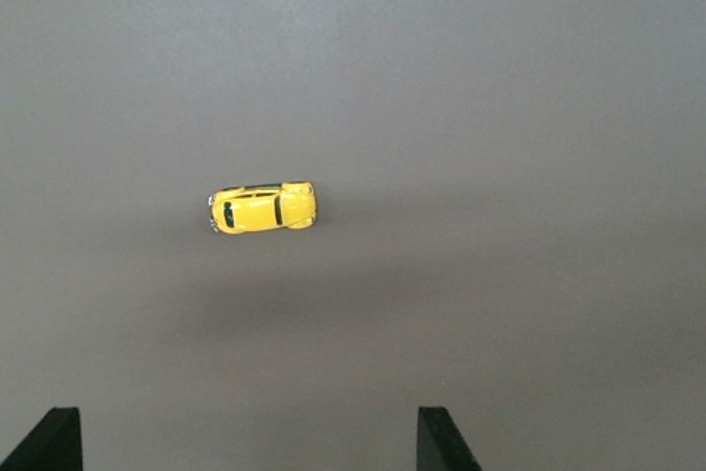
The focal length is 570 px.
Query: What's the forward offset of the yellow beetle car seen at column 258, row 208 from the fingertips along the tool axis?
Result: 40.7 cm
